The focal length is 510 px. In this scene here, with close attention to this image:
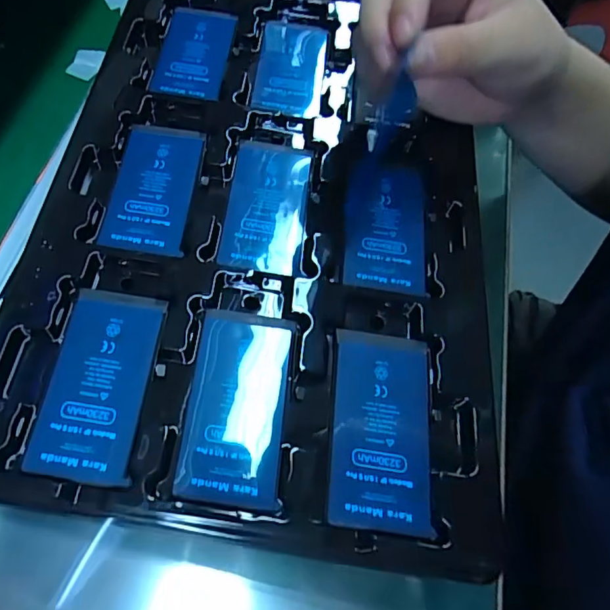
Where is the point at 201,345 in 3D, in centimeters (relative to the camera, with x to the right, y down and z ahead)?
(-4.9, 1.8, 23.2)

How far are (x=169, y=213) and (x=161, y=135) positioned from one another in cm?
5.6

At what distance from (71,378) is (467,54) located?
0.228 meters

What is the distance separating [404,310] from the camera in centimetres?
25.6

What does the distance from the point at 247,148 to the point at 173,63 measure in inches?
3.18

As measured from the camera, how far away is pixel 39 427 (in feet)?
0.677

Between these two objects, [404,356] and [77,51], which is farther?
[77,51]

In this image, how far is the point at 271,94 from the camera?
1.017 ft

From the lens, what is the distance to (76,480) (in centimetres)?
20.0

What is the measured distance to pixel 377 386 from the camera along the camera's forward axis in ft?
0.782

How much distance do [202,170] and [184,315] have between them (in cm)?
9.1

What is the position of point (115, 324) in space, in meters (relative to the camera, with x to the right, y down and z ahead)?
(-0.090, 0.009, 0.229)

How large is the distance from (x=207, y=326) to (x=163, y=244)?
5.1 cm

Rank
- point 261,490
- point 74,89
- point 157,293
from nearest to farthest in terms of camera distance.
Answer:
1. point 261,490
2. point 157,293
3. point 74,89

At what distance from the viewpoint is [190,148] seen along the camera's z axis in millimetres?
278

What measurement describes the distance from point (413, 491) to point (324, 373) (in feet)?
0.199

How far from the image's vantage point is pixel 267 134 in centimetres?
29.4

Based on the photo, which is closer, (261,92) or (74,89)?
(261,92)

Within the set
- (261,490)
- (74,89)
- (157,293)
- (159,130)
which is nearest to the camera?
(261,490)

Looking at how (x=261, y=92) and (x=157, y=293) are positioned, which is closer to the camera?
(x=157, y=293)

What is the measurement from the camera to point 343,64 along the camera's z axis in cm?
32.7

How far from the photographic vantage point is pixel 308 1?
33.9 cm

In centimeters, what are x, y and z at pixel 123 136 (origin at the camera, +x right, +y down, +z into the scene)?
(-10.4, -9.6, 27.4)
